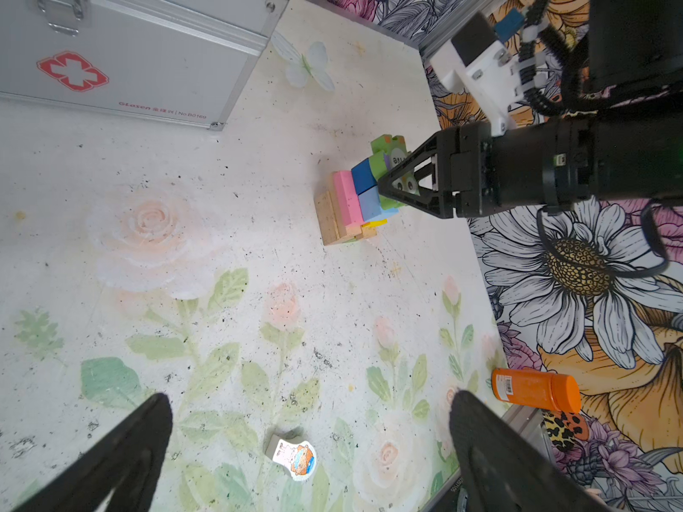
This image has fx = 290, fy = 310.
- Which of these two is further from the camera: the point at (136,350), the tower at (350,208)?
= tower at (350,208)
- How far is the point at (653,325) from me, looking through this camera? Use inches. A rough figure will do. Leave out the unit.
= 20
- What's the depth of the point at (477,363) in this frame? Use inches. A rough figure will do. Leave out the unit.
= 21
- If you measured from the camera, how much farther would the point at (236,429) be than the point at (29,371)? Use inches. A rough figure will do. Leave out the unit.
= 3
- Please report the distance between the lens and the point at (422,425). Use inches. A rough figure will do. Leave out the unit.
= 17
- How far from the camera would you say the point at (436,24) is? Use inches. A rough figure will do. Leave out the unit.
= 25
